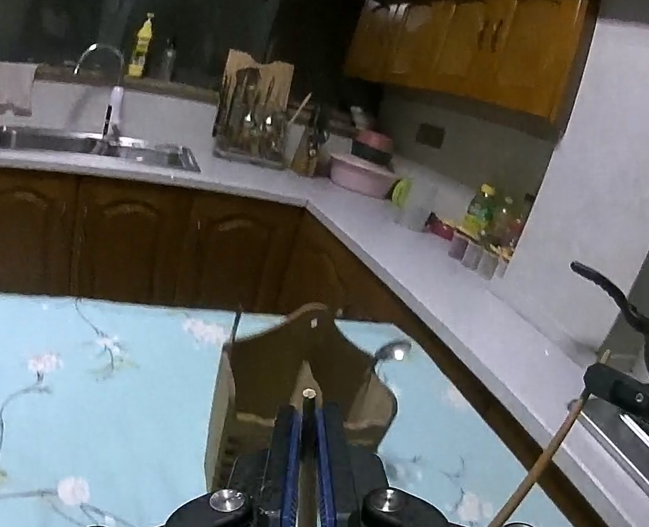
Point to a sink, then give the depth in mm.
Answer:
(77, 141), 1369 mm

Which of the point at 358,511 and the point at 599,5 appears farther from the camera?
the point at 599,5

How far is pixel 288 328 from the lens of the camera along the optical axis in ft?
1.212

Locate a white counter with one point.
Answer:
[254,176]

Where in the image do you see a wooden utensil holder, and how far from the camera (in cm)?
(254, 402), 38.0 cm

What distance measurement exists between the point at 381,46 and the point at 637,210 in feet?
4.121

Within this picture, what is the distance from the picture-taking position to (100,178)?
1.136 meters

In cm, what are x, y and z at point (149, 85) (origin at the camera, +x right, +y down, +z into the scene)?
(-68.1, -72.9, 154.1)

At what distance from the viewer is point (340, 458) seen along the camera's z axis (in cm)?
9.1

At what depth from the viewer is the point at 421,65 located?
139.5 cm

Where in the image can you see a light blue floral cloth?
(42,409)

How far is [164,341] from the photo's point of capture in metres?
0.560

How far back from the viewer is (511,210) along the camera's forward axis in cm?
131.0

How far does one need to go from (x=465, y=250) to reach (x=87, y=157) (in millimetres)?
1168

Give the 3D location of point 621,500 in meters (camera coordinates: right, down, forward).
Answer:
(0.413, 0.306, 0.423)

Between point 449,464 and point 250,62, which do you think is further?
point 250,62

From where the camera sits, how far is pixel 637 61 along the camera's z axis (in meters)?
0.730

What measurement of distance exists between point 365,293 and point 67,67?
1.461 m

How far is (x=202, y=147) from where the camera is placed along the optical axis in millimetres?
1731

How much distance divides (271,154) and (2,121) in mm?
1147

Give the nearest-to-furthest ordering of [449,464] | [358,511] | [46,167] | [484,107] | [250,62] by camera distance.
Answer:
[358,511], [449,464], [46,167], [484,107], [250,62]
